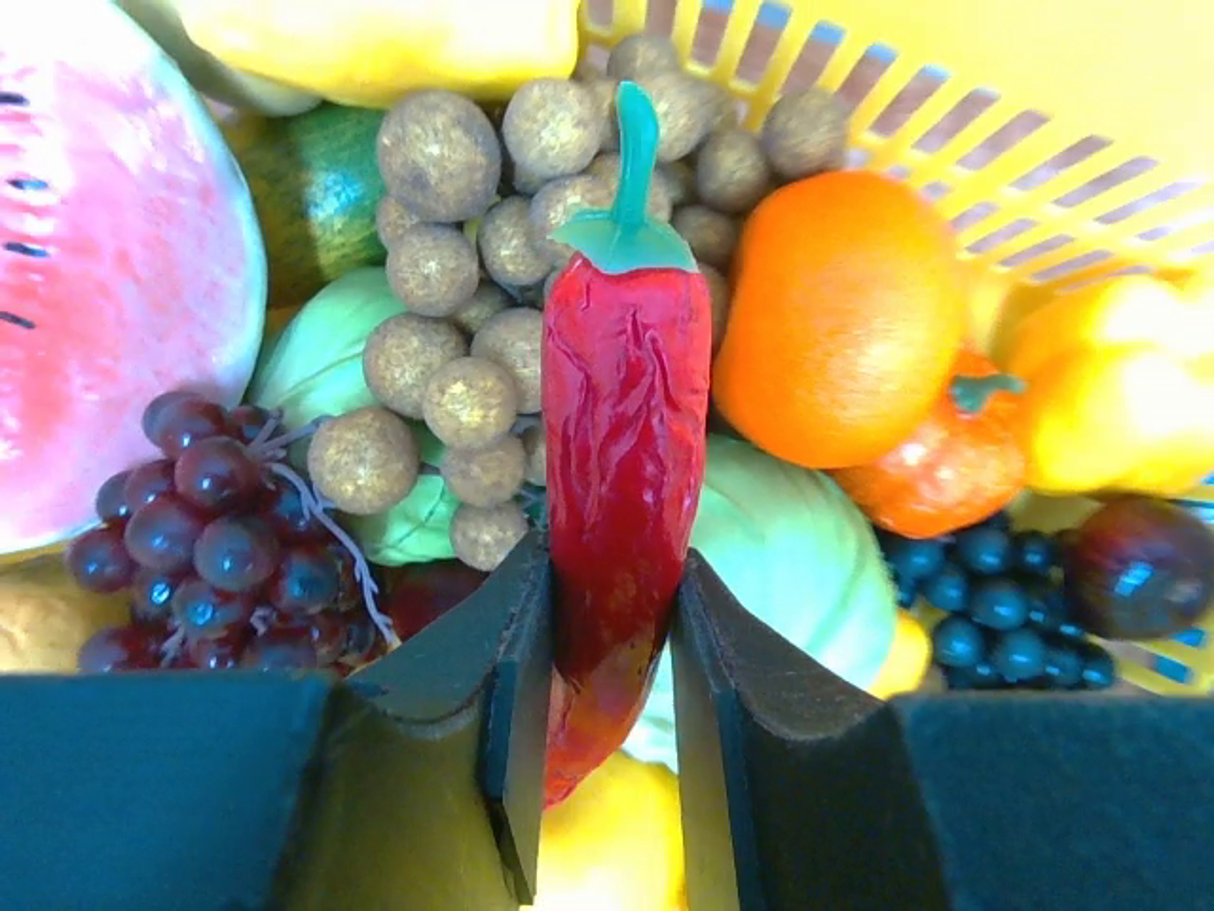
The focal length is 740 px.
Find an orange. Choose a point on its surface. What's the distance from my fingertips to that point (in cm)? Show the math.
Where the fingertips would meet: pixel (614, 554), depth ≈ 14.9 cm
Orange: pixel (845, 314), depth ≈ 17.0 cm
Forward = object depth − fingertip depth = 17.0 − 14.9 = 2.1 cm
Right of the fingertips ≈ 5.3 cm
Down from the fingertips ≈ -5.2 cm
Straight-line distance = √(forward² + right² + down²) = √(2.1² + 5.3² + (-5.2)²) = 7.7 cm
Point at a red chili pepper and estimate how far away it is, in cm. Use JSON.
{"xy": [625, 401], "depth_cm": 10.4}
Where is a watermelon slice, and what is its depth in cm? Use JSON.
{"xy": [105, 266], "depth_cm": 18.5}
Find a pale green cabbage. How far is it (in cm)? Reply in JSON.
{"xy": [788, 551], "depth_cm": 18.8}
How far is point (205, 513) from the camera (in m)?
0.174
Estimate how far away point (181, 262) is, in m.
0.195
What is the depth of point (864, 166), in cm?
24.2
